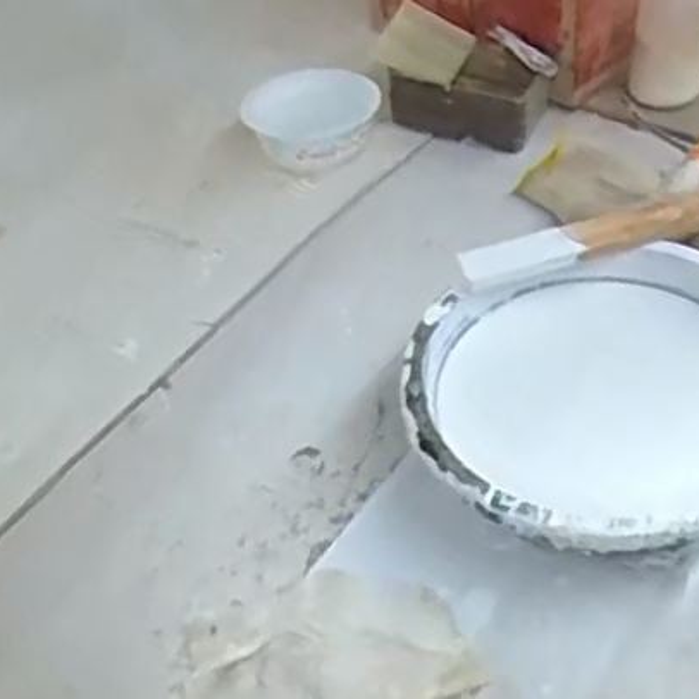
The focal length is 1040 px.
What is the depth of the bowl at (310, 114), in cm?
87.8
